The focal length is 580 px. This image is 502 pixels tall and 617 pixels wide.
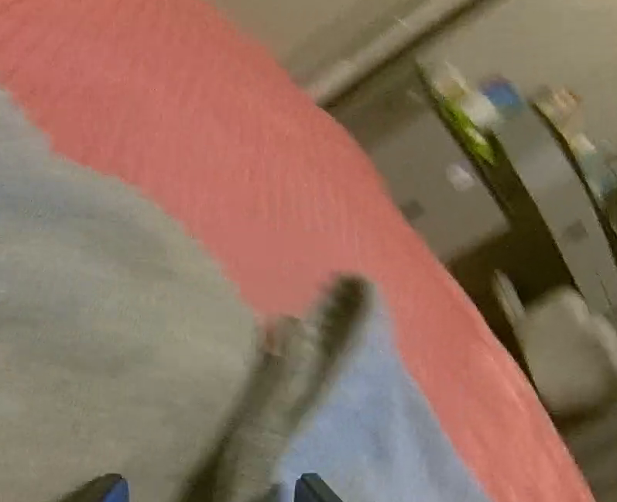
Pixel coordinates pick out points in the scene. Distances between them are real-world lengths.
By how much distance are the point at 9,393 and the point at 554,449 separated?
2.547ft

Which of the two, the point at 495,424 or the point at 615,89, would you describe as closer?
the point at 495,424

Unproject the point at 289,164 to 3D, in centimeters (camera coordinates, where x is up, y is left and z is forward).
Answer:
(6.0, 1.2, 40.3)

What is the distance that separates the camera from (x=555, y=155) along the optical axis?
1561mm

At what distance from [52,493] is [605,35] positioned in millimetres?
2040

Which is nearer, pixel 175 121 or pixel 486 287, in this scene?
pixel 175 121

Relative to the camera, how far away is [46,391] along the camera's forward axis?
5.94 inches

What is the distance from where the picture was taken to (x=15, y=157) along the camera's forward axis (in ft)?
0.592

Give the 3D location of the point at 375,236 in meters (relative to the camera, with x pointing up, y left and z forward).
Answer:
(0.012, -0.054, 0.470)

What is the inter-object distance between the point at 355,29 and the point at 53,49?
1719mm

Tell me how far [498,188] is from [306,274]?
144.7 centimetres

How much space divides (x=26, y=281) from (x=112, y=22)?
220mm

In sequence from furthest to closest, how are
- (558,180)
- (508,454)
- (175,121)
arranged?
(558,180) > (508,454) > (175,121)

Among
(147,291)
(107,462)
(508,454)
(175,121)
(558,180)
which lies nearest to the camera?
(107,462)

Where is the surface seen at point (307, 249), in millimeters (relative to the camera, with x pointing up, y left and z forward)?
(1, 0, 357)

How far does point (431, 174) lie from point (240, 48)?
116.8 cm

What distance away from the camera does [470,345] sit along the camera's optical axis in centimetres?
56.4

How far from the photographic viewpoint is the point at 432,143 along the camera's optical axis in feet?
4.952

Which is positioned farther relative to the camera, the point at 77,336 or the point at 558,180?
the point at 558,180

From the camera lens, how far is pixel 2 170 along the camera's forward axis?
0.571 ft

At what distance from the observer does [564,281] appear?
1770 millimetres

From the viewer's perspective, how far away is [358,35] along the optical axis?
70.28 inches

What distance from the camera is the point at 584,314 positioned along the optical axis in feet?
5.079
